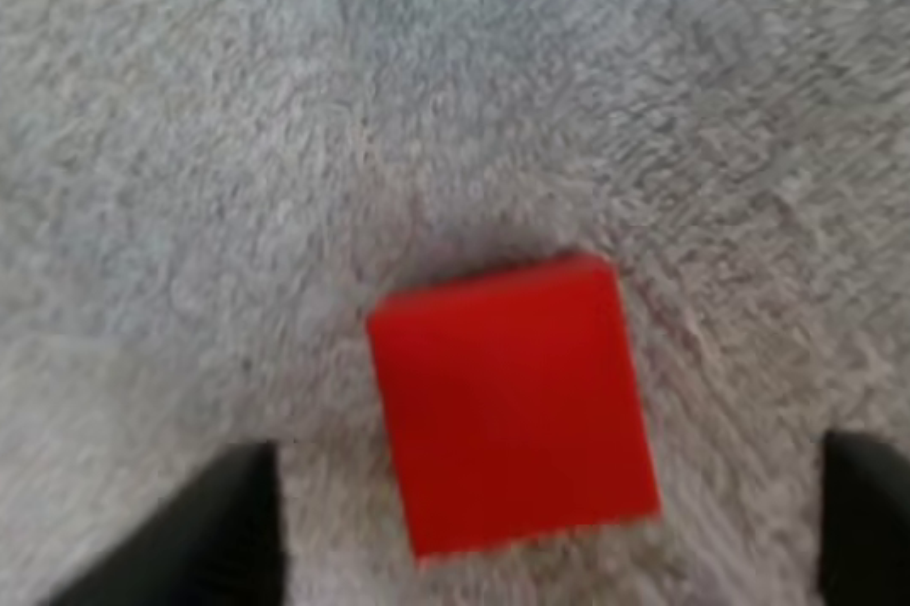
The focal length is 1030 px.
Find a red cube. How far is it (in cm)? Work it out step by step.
Location: (510, 404)
Edge pixels: (388, 432), (636, 381)
Size in pixels = √((636 - 388)² + (432 - 381)²) = 253 px
Physical size ≈ 3.9 cm
Distance = focal length · physical size / size in pixels = 1030 · 3.9 / 253 = 15.9 cm
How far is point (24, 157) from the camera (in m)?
0.196
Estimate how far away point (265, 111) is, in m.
0.198
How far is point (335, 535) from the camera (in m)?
0.201
